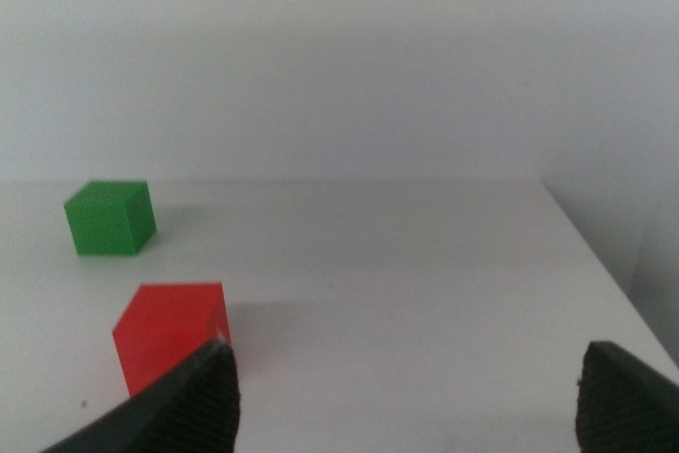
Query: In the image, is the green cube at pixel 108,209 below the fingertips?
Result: no
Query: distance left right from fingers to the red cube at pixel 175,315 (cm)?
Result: left: 12.8 centimeters
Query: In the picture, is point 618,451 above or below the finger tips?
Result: below
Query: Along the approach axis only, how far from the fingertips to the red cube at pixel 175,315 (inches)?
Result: 7.7 inches
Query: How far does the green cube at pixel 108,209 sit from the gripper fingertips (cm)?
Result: 43.3 centimeters
